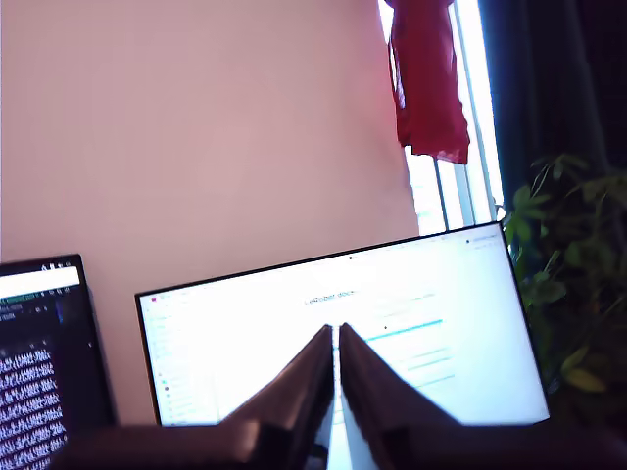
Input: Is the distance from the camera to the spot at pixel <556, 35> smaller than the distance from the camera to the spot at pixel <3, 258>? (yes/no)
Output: no
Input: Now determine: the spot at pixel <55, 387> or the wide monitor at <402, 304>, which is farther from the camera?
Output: the wide monitor at <402, 304>
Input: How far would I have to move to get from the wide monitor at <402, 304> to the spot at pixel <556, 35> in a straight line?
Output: approximately 586 millimetres
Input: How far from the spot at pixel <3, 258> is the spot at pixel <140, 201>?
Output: approximately 179 millimetres
